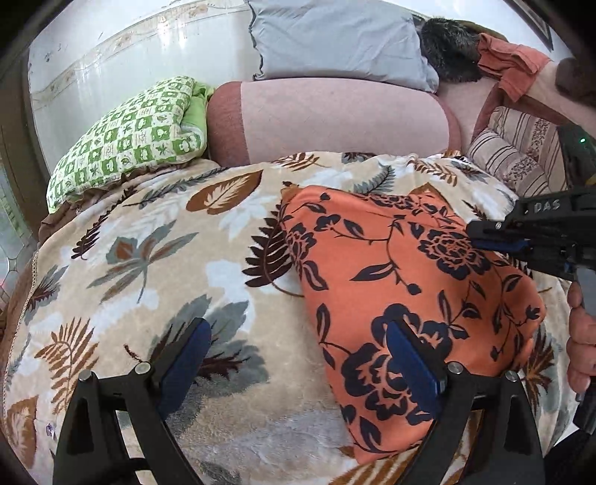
point <301, 119> depth (from camera): 48 cm.
far object point <458, 342> vs point <277, 343>: Point <277, 343>.
bolster visible: YES.
pixel of the blanket: <157, 269>
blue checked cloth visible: NO.
